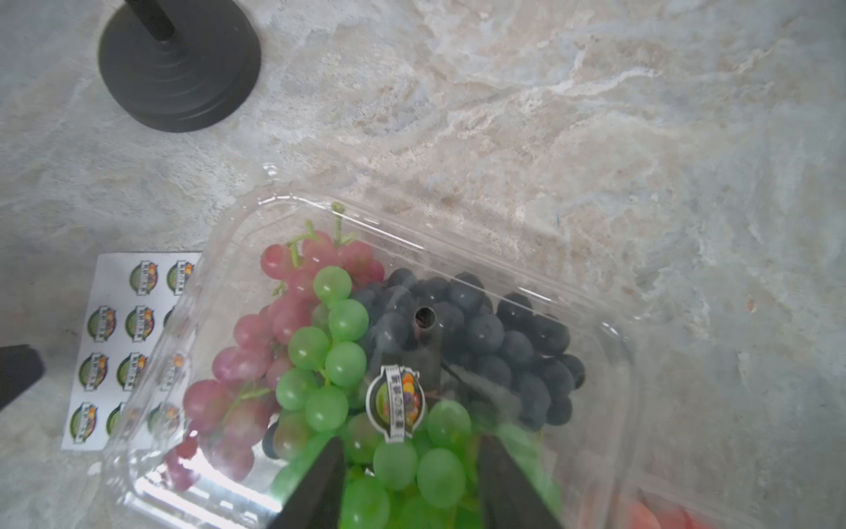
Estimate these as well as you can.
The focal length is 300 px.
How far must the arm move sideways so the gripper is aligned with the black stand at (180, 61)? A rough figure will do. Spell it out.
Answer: seventeen centimetres left
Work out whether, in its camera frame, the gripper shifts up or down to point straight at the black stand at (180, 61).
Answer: up
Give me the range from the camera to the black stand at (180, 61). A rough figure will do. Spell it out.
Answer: twenty-two centimetres
